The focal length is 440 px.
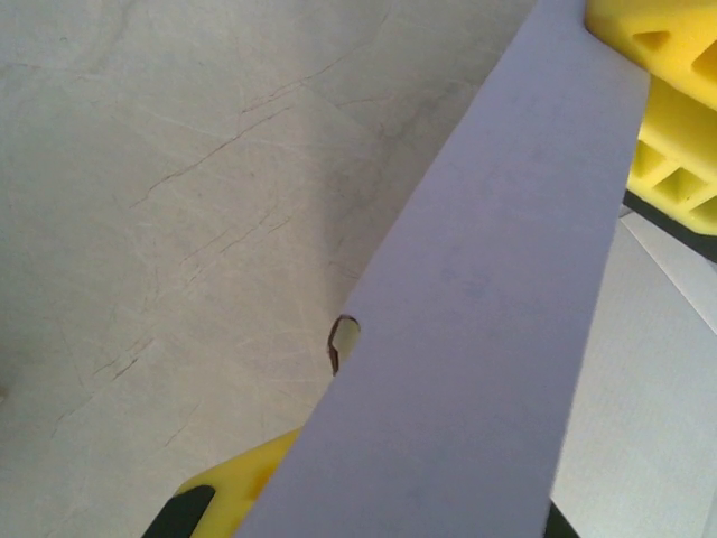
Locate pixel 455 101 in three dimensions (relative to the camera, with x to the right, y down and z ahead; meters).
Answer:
(0.050, -0.081, 0.211)

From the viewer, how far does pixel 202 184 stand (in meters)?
0.160

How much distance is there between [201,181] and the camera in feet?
0.524

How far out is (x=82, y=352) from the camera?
0.138 metres

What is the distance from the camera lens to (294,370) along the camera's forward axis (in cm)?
16.2

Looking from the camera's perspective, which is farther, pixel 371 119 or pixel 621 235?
pixel 621 235

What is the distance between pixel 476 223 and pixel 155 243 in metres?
0.121

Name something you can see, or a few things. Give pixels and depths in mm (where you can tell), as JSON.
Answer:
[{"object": "small notch", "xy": [343, 336]}, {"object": "lavender card", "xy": [482, 336], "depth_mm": 57}]

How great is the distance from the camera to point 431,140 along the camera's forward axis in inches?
7.94

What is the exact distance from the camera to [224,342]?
6.09 inches

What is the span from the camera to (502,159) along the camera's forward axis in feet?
0.240

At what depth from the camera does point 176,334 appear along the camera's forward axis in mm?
149

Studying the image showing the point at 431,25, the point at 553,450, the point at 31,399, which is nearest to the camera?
the point at 553,450

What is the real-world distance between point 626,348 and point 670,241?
78mm

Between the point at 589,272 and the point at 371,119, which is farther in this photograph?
the point at 371,119

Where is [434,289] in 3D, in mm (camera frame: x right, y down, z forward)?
(11, 3, 61)

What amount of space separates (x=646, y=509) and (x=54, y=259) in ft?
0.931

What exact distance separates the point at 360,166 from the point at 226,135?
55 mm
